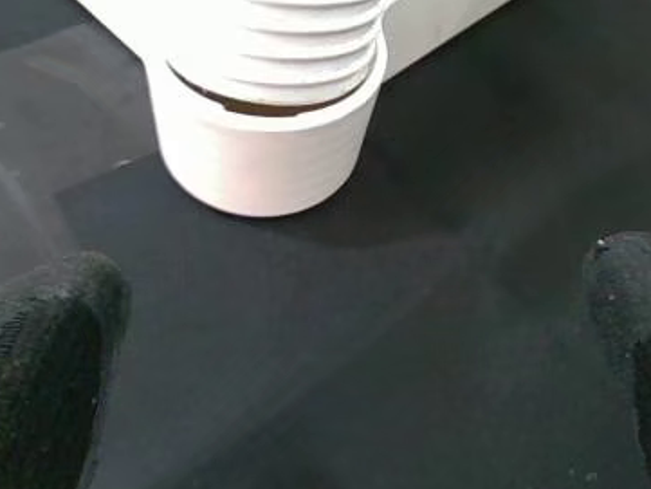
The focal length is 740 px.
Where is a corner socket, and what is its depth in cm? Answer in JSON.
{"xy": [267, 147], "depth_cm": 17.7}
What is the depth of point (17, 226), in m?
0.198
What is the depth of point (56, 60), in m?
0.237
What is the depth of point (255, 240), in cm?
20.4
